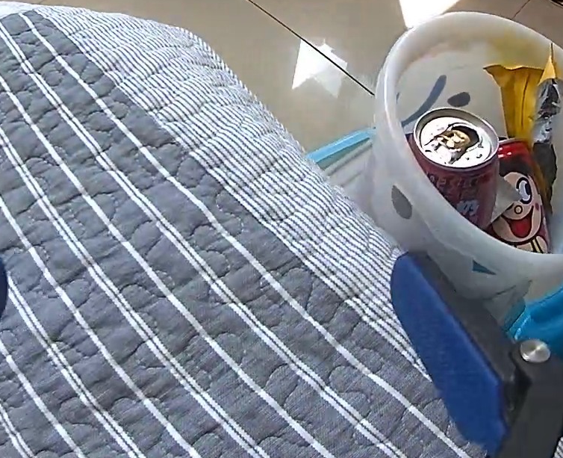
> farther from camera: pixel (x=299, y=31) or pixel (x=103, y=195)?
Pixel (x=299, y=31).
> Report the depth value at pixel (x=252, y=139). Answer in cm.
26.1 centimetres.
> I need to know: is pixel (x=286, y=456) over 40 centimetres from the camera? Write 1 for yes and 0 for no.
0
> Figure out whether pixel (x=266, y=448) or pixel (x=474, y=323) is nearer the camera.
Pixel (x=474, y=323).
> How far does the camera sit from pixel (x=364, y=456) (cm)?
19.9 centimetres.
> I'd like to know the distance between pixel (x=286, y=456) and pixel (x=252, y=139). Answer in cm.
17.2 centimetres.
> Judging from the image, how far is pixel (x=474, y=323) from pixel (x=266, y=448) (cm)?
14.3 centimetres.
